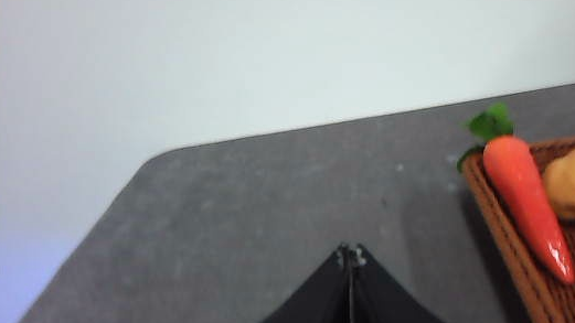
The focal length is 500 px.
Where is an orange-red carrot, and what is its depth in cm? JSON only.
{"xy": [526, 204], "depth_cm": 39.1}
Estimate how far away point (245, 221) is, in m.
0.529
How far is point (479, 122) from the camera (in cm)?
46.7
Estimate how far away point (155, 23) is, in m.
0.682
